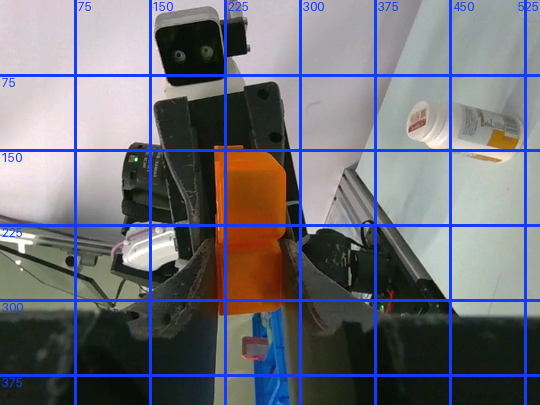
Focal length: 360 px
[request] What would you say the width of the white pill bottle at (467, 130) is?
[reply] roughly 4.6 centimetres
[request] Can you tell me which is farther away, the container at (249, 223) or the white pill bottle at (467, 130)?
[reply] the white pill bottle
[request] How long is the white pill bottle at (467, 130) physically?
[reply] roughly 11.6 centimetres
